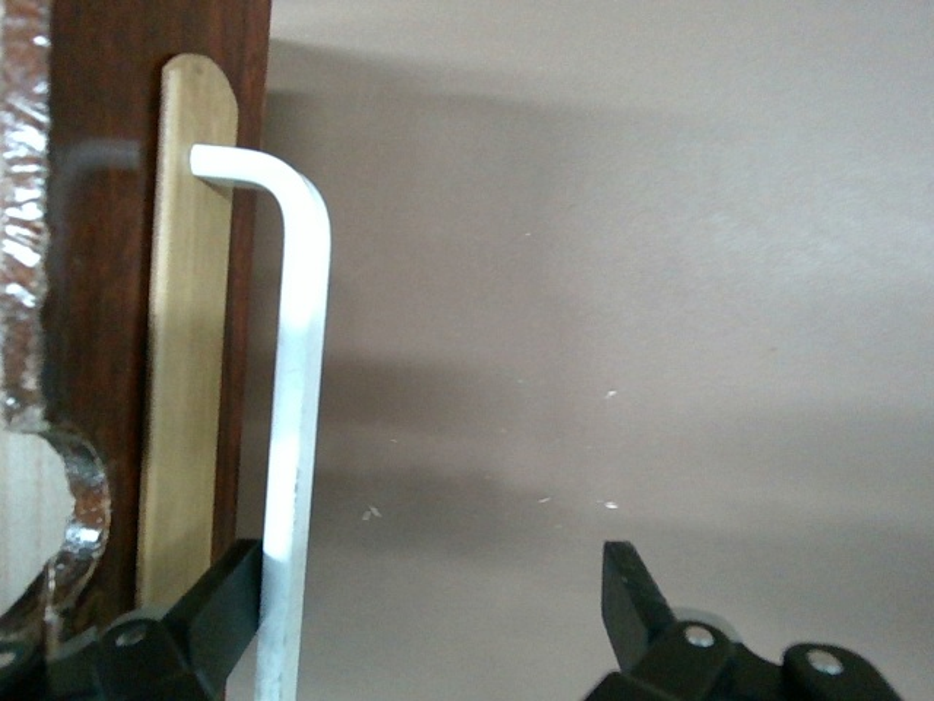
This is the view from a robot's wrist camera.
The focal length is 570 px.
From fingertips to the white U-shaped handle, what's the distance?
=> The straight-line distance between the gripper tips and the white U-shaped handle is 0.12 m.
